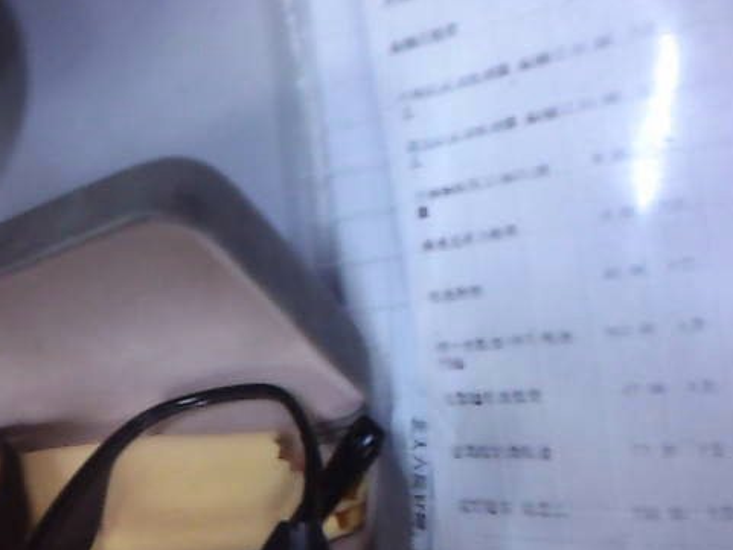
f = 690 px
Q: Tell me the distance from the viewpoint to pixel x=553, y=281. In meters, please.
A: approximately 0.129 m
Q: What's the depth of pixel x=221, y=159 in this frame? In meters, please.
A: approximately 0.162 m
Q: Pixel x=87, y=383 closer than 0.1 m to the lens?
A: nope
